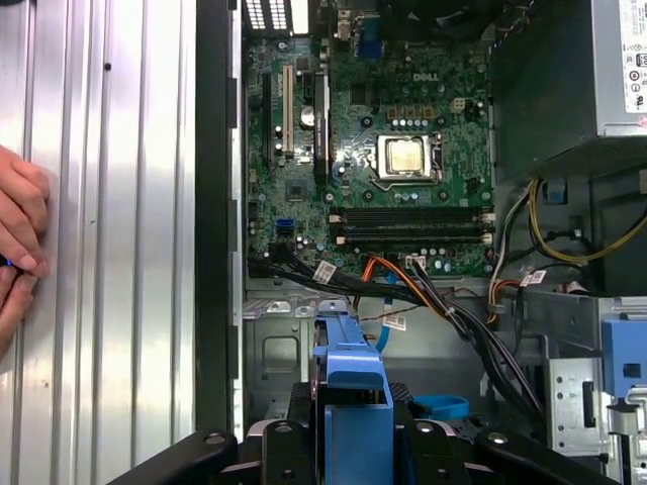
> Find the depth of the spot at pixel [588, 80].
The depth of the spot at pixel [588, 80] is 271 millimeters.
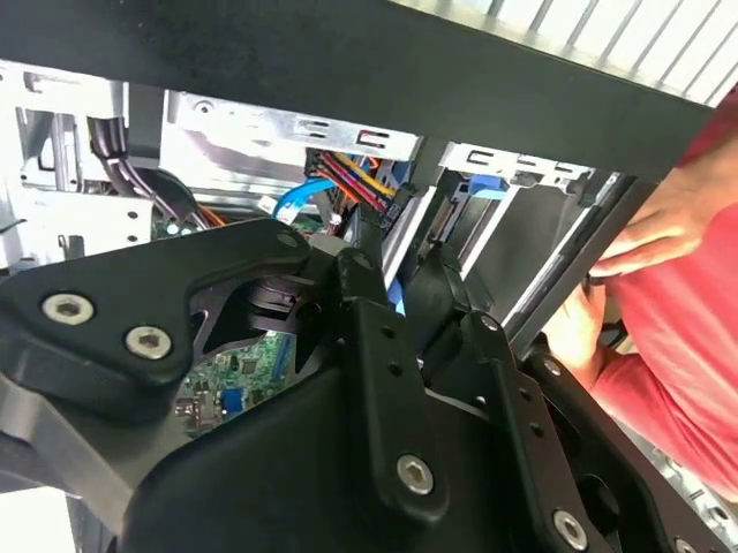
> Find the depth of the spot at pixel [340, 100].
The depth of the spot at pixel [340, 100] is 140 millimeters.
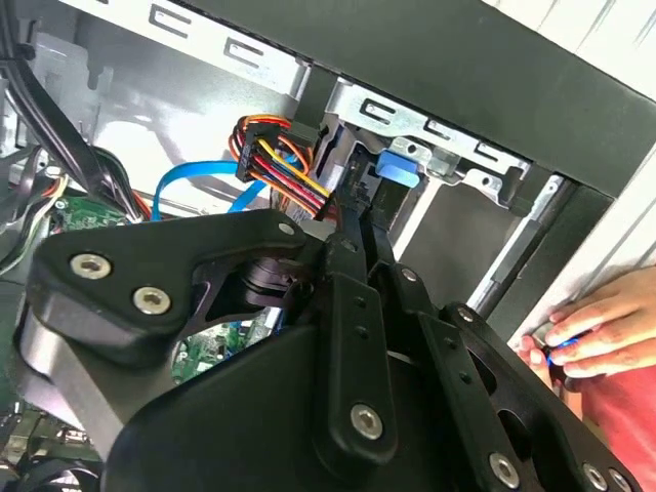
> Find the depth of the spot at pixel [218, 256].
The depth of the spot at pixel [218, 256] is 92 millimeters.
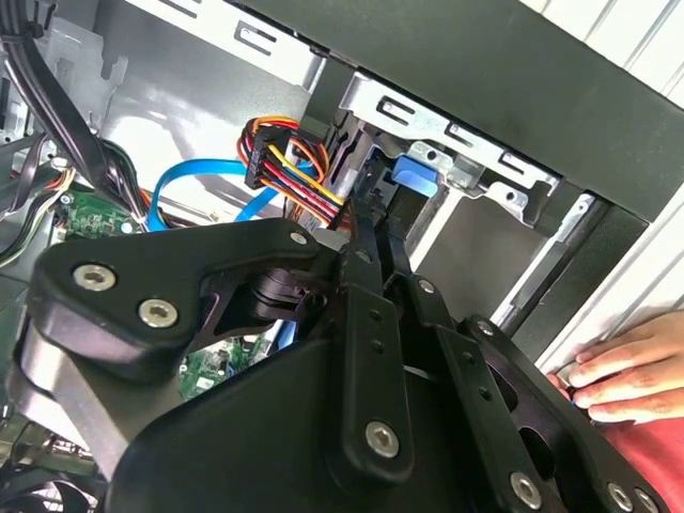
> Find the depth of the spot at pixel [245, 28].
The depth of the spot at pixel [245, 28] is 121 millimeters.
